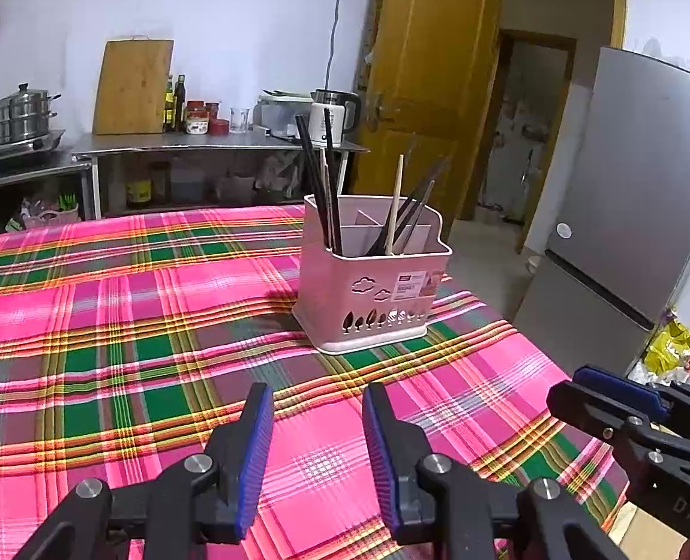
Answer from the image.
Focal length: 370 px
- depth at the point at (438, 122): 181.0 centimeters.
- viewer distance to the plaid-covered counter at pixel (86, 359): 29.1 centimeters.
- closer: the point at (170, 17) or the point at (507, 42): The point at (170, 17).
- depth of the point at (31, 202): 94.6 centimeters.
